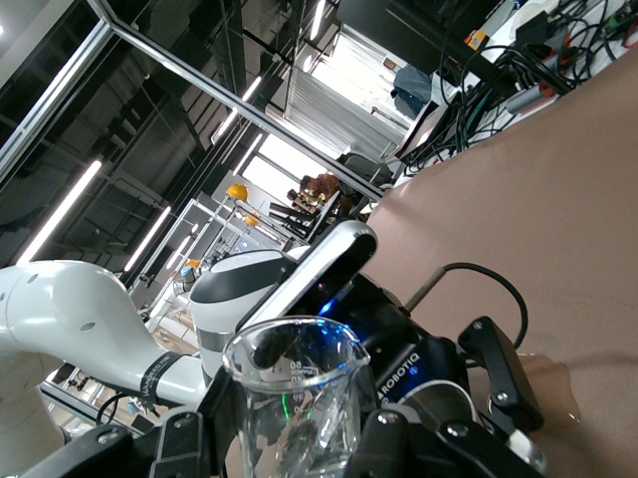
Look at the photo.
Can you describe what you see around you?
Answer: A clear glass beaker is right in front of me between the dark parts of my gripper, beside a brown surface with a wet patch on it. A white robot arm is on the left, and a tangle of cables lies at the top right. Behind them is a large indoor space with long ceiling lights, metal framing and bright windows.
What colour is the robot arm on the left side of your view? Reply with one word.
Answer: White
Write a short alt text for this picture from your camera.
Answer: A tilted wrist-camera view of a clear glass beaker at a robot's gripper, with a white robot arm and a workshop-like room behind.
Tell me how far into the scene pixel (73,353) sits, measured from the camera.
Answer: 43 cm
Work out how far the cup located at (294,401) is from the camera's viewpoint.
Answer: 13 cm
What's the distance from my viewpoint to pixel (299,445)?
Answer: 14 cm
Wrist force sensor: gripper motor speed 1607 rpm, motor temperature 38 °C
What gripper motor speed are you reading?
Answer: 1607 rpm
